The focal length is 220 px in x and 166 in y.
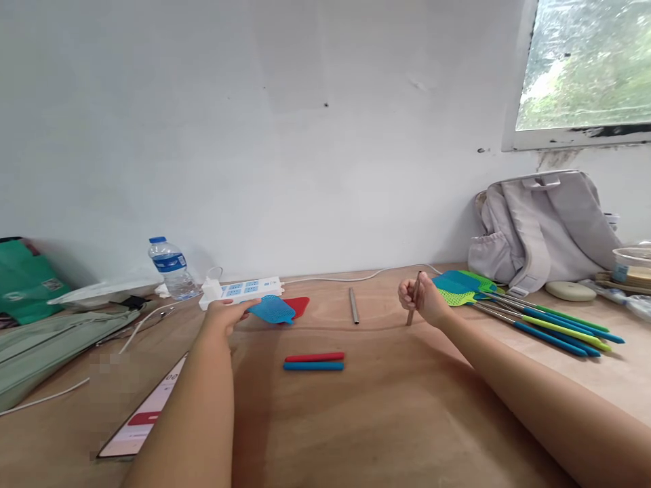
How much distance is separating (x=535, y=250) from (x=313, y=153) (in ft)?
2.022

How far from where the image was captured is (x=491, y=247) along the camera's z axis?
0.500 metres

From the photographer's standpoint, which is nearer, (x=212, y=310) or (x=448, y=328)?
(x=448, y=328)

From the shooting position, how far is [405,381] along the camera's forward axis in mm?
286

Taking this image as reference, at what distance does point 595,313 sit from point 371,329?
17.30 inches

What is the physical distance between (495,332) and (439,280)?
216 millimetres

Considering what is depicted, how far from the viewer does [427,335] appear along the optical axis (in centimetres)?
36.8

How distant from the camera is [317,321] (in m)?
0.456

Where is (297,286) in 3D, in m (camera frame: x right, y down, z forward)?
(-0.078, 0.163, 0.635)

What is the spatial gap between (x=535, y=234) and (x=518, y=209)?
0.092 meters

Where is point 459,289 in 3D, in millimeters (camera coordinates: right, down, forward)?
(322, 146, 488)

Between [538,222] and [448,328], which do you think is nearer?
[448,328]

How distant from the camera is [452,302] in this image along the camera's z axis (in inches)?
17.84

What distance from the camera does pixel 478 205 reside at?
1.985 ft

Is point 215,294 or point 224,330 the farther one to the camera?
point 215,294

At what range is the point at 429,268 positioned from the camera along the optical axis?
2.068ft

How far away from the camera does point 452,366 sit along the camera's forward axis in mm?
295

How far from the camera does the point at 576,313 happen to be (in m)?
0.377

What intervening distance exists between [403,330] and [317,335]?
0.537ft

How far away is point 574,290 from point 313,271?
2.104 ft

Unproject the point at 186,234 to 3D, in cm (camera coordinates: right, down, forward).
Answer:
(-41.1, -3.7, 69.2)

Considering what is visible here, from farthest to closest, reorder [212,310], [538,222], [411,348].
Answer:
[538,222]
[212,310]
[411,348]

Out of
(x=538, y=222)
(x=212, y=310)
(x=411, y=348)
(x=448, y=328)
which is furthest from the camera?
(x=538, y=222)
